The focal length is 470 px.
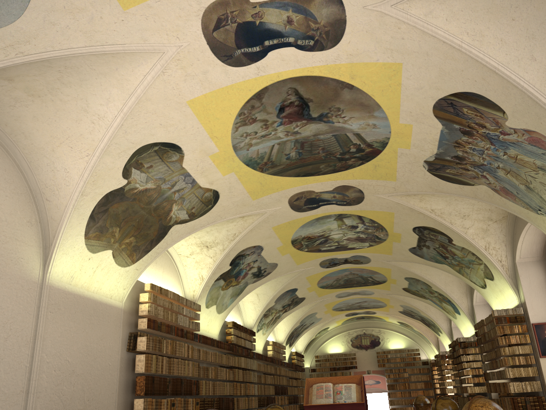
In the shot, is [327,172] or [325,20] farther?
[327,172]

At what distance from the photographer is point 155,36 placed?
25.7 ft

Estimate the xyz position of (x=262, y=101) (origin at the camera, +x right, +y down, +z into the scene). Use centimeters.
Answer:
(-23, -239, 1004)

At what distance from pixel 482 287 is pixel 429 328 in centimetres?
1638

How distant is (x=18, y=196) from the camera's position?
31.0 feet

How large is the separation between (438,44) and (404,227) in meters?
9.69

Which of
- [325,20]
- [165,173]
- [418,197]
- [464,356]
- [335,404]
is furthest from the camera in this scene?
[464,356]

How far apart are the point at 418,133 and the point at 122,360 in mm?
9430

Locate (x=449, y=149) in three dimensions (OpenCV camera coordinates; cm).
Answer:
(409, -150, 1098)

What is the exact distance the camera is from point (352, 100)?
10.1m

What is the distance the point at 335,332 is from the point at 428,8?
35745 mm

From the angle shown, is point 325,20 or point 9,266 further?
point 9,266

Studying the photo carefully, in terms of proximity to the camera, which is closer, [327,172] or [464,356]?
[327,172]

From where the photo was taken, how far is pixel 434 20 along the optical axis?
7.59 meters

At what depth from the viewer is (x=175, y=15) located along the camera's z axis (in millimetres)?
7564

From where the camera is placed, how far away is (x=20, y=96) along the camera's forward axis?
8354 mm

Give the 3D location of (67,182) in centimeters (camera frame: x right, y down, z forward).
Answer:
(-423, -66, 972)

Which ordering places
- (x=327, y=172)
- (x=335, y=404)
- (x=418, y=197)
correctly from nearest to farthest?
(x=335, y=404) → (x=327, y=172) → (x=418, y=197)

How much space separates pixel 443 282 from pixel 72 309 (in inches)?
676

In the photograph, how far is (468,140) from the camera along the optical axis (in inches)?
405

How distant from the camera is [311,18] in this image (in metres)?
7.93

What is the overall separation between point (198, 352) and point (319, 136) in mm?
8754

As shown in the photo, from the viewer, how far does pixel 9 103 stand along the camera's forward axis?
8.43m
